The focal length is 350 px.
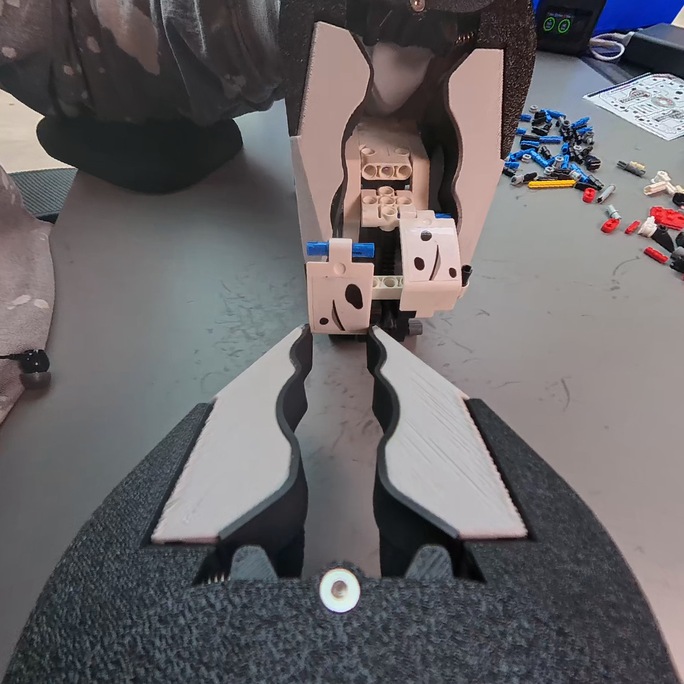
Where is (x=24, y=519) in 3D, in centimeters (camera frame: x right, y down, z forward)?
(-14.6, 8.2, 15.6)

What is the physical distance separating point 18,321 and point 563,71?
0.609 meters

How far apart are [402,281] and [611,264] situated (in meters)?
0.198

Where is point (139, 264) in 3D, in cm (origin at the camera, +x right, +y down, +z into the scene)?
(-14.4, -5.4, 25.5)

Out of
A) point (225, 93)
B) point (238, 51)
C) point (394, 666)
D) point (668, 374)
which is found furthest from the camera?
point (225, 93)

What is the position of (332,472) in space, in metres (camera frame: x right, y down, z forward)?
(-0.005, 0.065, 0.169)

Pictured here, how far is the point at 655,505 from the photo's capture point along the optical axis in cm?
15.9

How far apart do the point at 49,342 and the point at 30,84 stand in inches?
8.53

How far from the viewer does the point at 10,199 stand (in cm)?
24.6

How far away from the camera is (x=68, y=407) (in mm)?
189

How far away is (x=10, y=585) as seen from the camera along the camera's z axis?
0.140 metres

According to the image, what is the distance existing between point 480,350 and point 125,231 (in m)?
0.273

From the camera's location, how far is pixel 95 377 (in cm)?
20.0

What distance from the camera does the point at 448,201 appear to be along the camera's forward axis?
164 mm

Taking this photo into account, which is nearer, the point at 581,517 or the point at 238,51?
the point at 581,517

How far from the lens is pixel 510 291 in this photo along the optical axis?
9.45 inches

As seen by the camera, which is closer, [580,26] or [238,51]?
[238,51]

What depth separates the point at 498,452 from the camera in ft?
0.255

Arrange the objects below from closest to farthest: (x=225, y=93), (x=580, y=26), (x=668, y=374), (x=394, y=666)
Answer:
(x=394, y=666) < (x=668, y=374) < (x=225, y=93) < (x=580, y=26)

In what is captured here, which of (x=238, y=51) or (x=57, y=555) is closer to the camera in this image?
(x=57, y=555)

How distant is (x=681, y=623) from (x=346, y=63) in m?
0.260

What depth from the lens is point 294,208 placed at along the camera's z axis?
0.293 metres

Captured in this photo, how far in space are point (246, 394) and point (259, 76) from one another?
0.245 metres
